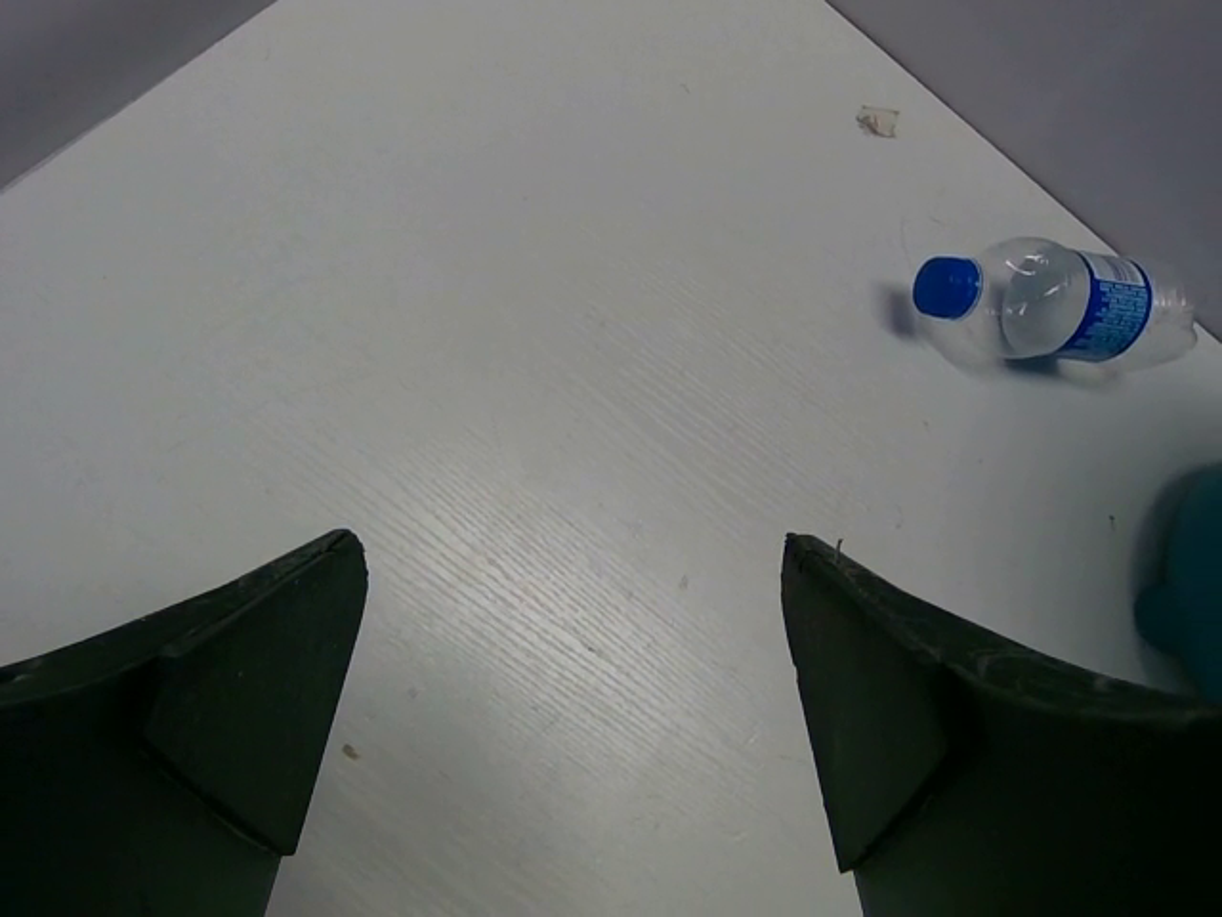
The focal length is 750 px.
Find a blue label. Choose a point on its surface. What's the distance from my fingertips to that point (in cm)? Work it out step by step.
Where the fingertips would meet: at (569, 550), depth ≈ 14.9 cm
Blue label: at (1117, 310), depth ≈ 37.5 cm
Ahead = object depth - fingertip depth = 37.5 - 14.9 = 22.6 cm
Right of the fingertips ≈ 26.9 cm
Down from the fingertips ≈ -9.5 cm
Distance = √(ahead² + right² + down²) = √(22.6² + 26.9² + (-9.5)²) = 36.4 cm
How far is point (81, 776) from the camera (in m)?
0.07
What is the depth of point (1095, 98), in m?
0.41
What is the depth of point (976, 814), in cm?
7.2
